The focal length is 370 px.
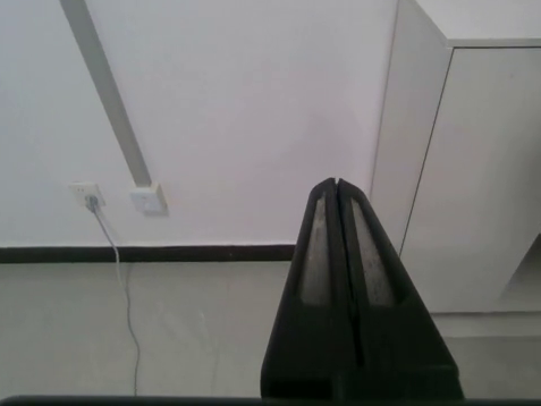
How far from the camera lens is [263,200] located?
1093 mm

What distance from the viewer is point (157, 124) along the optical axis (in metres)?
0.938

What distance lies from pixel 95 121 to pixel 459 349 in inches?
45.45

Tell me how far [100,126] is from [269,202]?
475 mm

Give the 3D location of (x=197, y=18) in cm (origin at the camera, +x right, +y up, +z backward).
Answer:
(-14.5, 37.2, -76.8)

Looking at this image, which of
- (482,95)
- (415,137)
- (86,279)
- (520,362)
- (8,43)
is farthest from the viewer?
(86,279)

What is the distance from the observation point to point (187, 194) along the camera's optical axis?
3.585 feet

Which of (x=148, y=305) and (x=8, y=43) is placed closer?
(x=8, y=43)

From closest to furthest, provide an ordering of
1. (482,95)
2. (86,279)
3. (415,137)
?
(482,95)
(415,137)
(86,279)

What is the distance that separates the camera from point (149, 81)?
865mm

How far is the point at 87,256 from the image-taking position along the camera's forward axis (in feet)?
4.227

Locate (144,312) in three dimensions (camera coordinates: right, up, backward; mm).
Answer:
(-383, -336, -1173)

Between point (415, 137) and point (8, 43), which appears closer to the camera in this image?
point (415, 137)

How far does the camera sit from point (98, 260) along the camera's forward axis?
130.0 centimetres

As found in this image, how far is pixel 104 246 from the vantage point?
1256 mm

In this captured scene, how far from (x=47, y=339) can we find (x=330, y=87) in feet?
3.520

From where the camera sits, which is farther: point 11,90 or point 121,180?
point 121,180

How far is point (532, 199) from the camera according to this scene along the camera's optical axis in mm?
643

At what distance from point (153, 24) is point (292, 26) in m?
0.281

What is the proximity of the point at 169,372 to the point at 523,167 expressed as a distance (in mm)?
994

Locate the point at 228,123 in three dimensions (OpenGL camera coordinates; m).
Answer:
(-0.101, 0.195, -0.923)

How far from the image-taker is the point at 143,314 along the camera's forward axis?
1.170 m

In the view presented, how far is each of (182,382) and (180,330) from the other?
15.0cm
